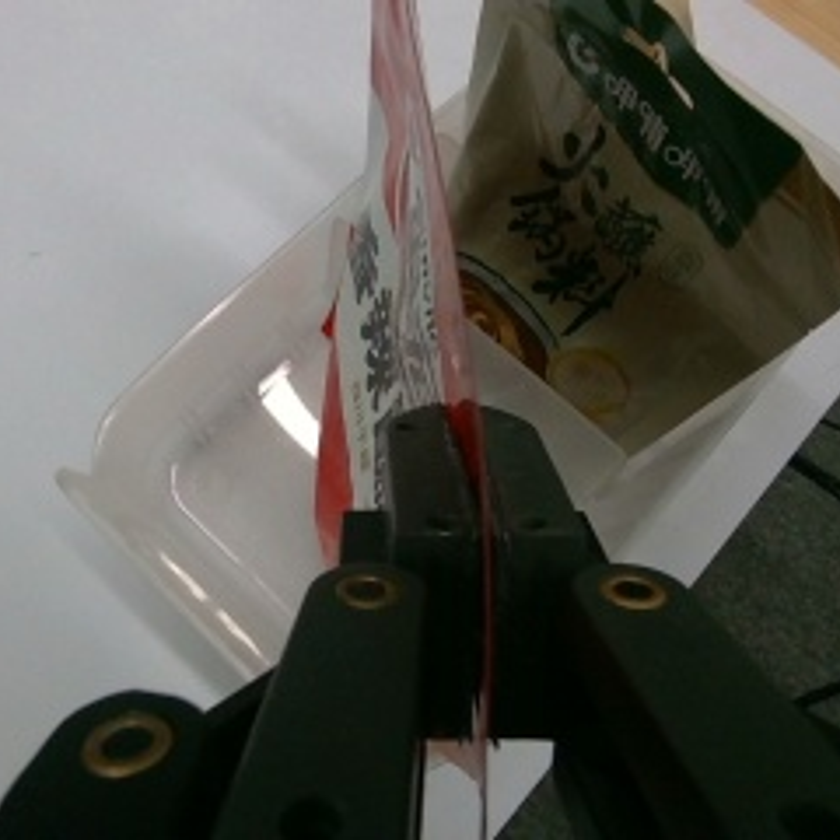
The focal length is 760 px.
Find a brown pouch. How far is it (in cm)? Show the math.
Location: (628, 225)
Endpoints: (474, 73), (781, 354)
Apparent size = √((781 − 474)² + (354 − 73)²) = 416 px
Physical size ≈ 11.9 cm
Depth = focal length × physical size ÷ apparent size = 760 × 11.9 ÷ 416 = 21.7 cm
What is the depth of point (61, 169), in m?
0.326
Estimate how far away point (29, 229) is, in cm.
31.7
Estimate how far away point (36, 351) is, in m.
0.301
